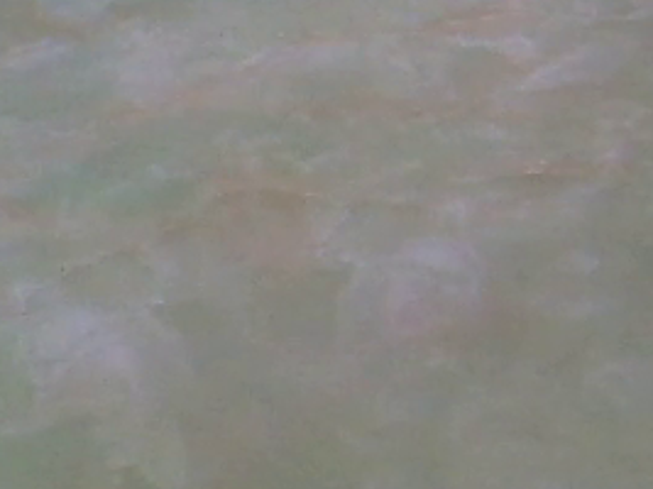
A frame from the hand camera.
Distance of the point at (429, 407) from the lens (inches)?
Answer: 7.8 in
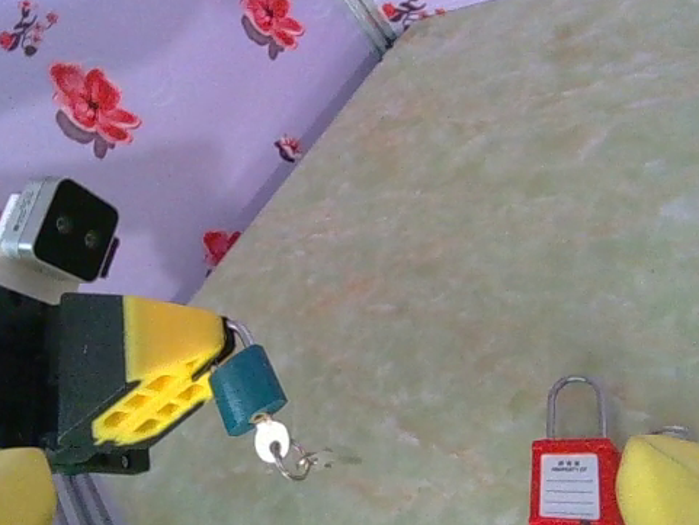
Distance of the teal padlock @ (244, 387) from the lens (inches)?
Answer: 8.1 in
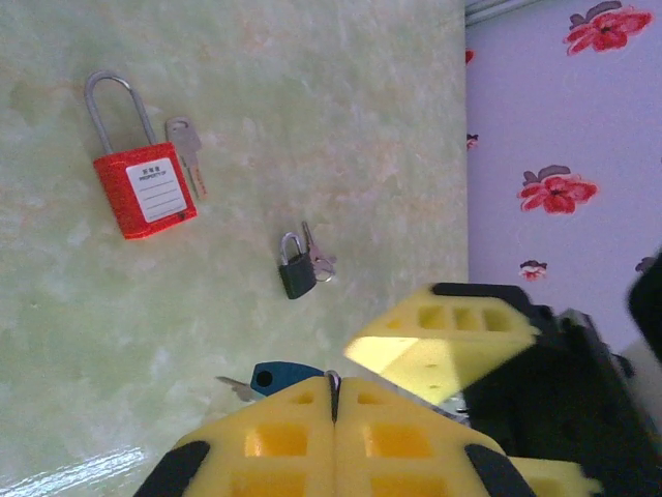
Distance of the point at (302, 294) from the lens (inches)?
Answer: 13.0 in
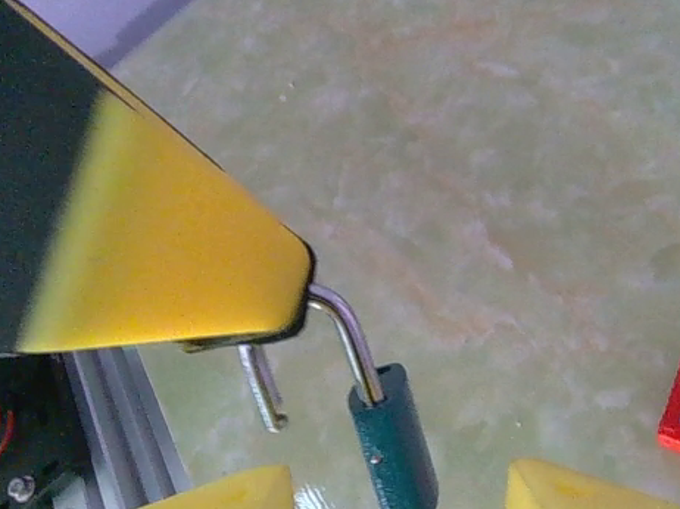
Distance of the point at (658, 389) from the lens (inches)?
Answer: 8.5 in
